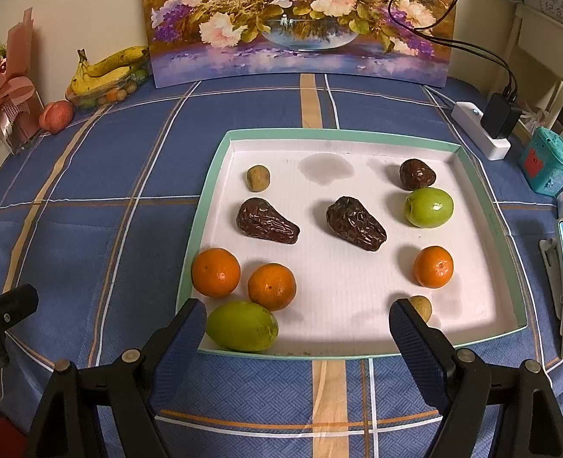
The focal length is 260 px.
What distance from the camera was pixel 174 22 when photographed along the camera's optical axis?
1.124 feet

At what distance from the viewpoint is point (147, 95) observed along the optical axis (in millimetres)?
424

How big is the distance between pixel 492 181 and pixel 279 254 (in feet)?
0.991

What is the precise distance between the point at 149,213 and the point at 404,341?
0.265 meters

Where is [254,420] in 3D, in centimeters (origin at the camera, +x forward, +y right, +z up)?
(15.2, -2.2, -13.8)

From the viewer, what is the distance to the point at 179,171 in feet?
0.961

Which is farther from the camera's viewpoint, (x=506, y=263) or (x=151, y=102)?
(x=151, y=102)

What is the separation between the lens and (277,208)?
0.253 metres

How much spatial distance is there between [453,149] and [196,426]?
39.2cm

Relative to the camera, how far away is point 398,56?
37.6cm

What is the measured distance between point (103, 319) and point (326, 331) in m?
0.204

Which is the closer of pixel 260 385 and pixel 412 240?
pixel 260 385

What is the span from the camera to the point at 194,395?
163 mm

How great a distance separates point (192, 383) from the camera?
0.553 ft

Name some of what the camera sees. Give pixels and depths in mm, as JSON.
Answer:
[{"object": "smaller dark fruit", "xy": [416, 174], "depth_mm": 240}, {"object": "green mango", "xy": [241, 325], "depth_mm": 162}, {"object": "green apple", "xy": [428, 206], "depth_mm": 207}, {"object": "small brownish fruit", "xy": [259, 178], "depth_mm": 250}, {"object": "grey stain", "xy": [324, 168], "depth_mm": 280}, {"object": "tray", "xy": [466, 199], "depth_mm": 249}]

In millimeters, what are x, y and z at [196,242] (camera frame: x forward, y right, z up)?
(214, -72, -11)

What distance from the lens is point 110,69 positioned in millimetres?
395

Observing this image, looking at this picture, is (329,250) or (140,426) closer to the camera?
(140,426)
